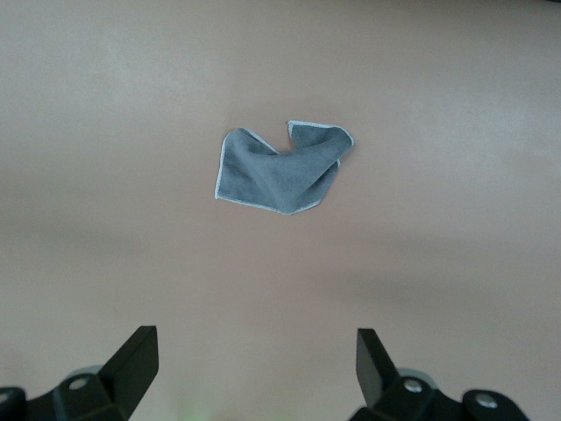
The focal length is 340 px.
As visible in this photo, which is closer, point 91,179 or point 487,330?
point 91,179

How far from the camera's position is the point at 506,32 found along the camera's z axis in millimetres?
522

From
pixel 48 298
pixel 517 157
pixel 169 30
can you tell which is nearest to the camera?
pixel 169 30

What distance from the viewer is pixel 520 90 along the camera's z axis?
54.0 cm

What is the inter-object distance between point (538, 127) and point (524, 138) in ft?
0.088

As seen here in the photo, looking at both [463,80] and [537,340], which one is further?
[537,340]

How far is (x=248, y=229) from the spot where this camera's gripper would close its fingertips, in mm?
429

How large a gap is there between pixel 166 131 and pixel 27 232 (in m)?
0.308

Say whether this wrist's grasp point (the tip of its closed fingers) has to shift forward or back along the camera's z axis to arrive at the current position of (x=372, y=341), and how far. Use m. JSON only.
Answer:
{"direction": "back", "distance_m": 0.032}

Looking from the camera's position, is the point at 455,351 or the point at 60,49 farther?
the point at 455,351

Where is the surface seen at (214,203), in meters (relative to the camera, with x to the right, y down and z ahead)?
(-0.117, -0.014, 0.579)

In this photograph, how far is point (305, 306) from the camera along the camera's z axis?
618 millimetres

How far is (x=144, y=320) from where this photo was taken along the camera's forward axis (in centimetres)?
62.3

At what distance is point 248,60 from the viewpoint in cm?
53.0

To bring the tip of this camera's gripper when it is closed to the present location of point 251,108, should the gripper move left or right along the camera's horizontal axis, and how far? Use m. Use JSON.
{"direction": "left", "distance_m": 0.040}

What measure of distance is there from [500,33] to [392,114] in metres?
0.203

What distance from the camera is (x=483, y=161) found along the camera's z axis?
56.4 centimetres

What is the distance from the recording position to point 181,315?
0.621m

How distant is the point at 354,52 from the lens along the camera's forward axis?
528 mm

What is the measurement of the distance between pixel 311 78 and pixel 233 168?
19.2 centimetres

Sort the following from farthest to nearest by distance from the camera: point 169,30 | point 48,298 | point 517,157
point 48,298, point 517,157, point 169,30

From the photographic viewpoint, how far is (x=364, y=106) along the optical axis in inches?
21.50

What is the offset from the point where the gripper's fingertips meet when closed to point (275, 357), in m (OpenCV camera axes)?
(-0.003, 0.216, 0.477)

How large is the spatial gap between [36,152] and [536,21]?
824mm

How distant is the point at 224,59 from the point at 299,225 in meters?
0.295

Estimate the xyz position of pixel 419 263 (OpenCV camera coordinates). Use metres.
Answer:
(0.243, 0.092, 0.602)

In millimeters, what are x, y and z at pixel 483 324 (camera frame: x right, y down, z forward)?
(375, 210, 628)
